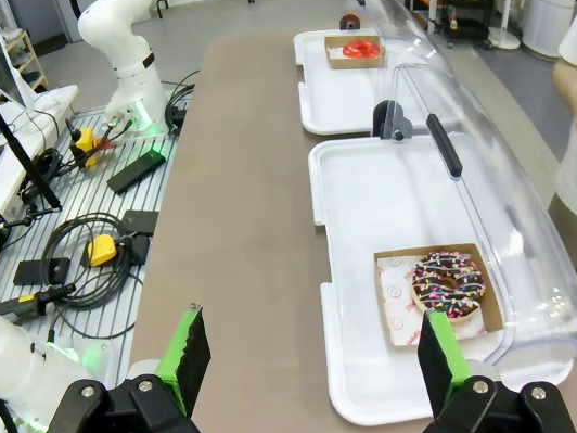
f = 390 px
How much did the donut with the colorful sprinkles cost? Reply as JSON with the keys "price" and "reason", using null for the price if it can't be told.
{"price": null, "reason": "No price can be seen in the photo, so the cost can't be told."}
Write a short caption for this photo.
Robot gripper facing donuts on trays
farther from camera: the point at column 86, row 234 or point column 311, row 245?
the point at column 86, row 234
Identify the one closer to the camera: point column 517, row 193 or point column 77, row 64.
point column 517, row 193
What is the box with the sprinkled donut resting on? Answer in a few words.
A white tray
